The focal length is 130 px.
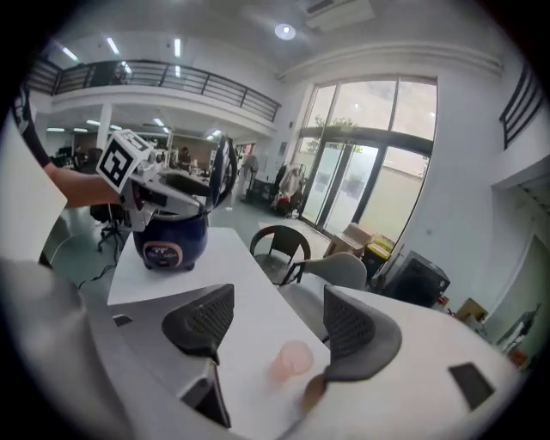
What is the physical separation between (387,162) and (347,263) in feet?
9.48

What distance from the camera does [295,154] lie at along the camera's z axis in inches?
176.40

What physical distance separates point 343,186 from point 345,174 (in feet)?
1.06

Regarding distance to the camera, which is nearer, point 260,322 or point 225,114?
point 260,322

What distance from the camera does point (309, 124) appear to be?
386.2 cm

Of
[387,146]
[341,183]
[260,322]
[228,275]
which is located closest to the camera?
[260,322]

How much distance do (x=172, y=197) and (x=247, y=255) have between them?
509 mm

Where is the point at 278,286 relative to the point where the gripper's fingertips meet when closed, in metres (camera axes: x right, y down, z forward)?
(0.017, 0.451, 0.863)

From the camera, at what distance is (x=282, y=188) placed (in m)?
4.10

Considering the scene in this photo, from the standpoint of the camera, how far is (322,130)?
3.44 m

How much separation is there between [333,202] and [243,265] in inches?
132.94

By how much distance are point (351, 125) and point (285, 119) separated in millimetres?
2620

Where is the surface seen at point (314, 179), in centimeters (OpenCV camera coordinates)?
(116.2, -135.5, 386.7)

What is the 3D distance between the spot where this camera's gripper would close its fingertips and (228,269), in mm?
468

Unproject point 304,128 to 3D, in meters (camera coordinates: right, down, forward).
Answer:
(0.953, -3.321, 3.970)

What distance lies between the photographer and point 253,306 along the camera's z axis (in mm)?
389

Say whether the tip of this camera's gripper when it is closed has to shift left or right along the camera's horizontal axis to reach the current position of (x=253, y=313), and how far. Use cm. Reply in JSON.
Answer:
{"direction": "left", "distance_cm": 6.9}

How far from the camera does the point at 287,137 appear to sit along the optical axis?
4273mm

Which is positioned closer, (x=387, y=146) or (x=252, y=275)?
(x=252, y=275)

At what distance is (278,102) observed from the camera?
4.25m

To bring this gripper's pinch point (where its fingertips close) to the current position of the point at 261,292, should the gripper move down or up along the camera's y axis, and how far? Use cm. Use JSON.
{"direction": "down", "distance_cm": 20.7}

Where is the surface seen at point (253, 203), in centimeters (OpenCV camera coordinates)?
(-93.4, -74.4, 490.7)

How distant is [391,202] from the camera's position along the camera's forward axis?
2.27 metres

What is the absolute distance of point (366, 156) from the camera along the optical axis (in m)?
2.62

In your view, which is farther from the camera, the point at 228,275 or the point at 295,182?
the point at 295,182

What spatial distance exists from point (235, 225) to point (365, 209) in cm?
307.4

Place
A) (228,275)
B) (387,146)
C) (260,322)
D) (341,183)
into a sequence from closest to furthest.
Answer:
(260,322) → (228,275) → (387,146) → (341,183)
